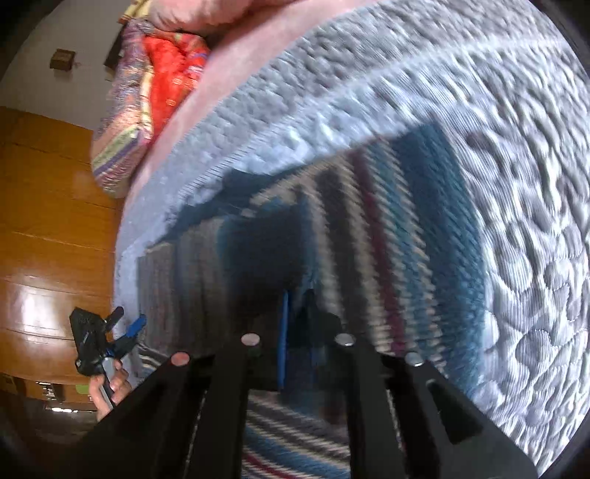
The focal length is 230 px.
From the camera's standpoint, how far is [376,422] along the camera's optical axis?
0.04 meters

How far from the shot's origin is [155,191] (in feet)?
1.46

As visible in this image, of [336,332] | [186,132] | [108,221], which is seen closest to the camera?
[336,332]

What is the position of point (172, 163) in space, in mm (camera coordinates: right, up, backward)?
(-255, 161, -398)

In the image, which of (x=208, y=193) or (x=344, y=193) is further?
(x=208, y=193)

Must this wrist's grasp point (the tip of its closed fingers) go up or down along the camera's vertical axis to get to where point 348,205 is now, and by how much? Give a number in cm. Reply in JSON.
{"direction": "up", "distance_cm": 6.0}

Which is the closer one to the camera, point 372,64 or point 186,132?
point 372,64

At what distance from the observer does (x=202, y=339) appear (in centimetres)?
22.4

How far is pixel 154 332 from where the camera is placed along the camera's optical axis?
1.041ft

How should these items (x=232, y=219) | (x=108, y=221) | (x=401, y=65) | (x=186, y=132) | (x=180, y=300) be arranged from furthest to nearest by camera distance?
(x=108, y=221) → (x=186, y=132) → (x=180, y=300) → (x=232, y=219) → (x=401, y=65)

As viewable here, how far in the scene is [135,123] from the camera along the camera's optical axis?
413 mm

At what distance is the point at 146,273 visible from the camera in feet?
1.27

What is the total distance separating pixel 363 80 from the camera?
152mm

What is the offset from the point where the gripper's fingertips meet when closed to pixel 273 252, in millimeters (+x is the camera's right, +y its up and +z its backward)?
(-18, 28, -44)

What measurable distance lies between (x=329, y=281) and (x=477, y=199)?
0.344 ft

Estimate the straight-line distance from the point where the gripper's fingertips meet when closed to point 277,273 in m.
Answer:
0.04

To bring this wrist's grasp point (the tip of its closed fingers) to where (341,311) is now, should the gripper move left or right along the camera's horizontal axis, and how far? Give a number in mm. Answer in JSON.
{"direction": "right", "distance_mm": 27}

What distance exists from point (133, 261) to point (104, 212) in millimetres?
1620

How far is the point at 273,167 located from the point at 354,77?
4.56 inches

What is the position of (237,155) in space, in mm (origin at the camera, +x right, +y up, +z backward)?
(-69, 101, -247)

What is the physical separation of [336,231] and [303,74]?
18.8cm

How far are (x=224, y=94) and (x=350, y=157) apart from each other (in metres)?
0.32

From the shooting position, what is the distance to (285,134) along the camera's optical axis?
20.0 centimetres

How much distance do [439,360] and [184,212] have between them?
342mm

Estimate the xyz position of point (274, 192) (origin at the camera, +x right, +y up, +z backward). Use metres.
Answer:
(-0.018, 0.041, -0.189)

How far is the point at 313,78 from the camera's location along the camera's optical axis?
189 mm

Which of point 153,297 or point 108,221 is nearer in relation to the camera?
point 153,297
